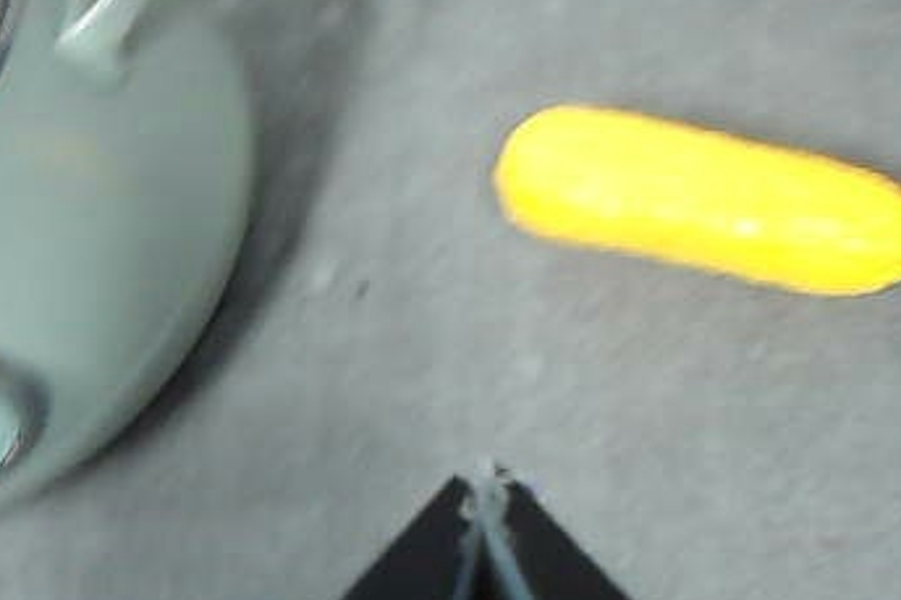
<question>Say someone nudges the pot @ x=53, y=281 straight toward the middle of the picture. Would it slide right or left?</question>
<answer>Right.</answer>
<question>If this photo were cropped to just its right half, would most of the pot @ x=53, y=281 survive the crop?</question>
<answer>No.</answer>
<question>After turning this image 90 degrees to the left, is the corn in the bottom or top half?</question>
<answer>Top.</answer>
